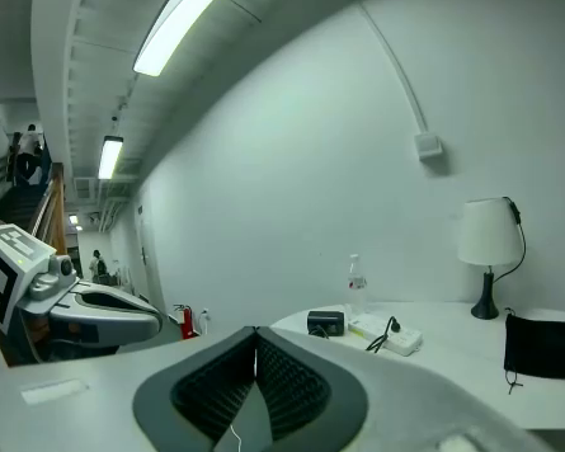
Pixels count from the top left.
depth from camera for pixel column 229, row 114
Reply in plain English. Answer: The range from the camera to pixel column 229, row 114 is 121 centimetres.
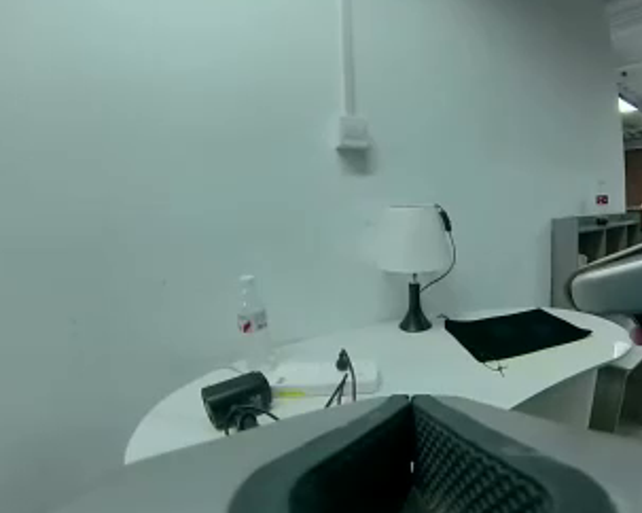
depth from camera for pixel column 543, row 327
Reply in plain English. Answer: The range from the camera to pixel column 543, row 327 is 72 centimetres.
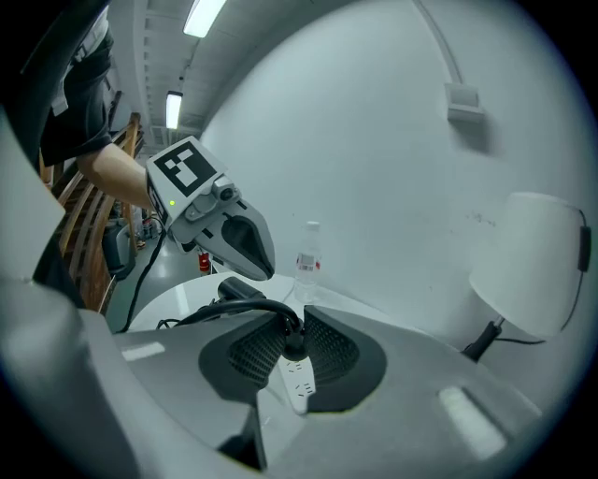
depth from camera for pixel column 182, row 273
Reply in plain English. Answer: The range from the camera to pixel column 182, row 273 is 155 centimetres.
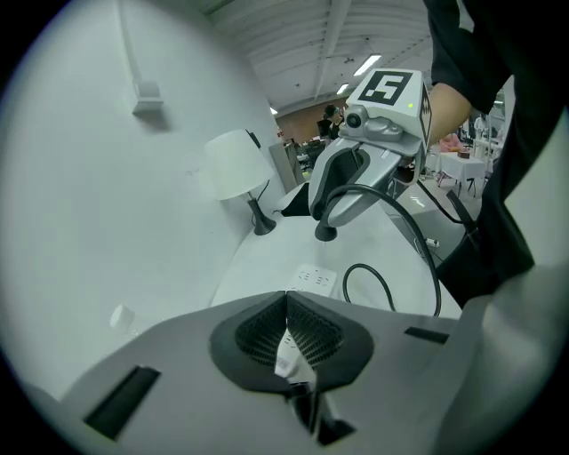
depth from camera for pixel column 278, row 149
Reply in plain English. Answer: The range from the camera to pixel column 278, row 149 is 108 centimetres.
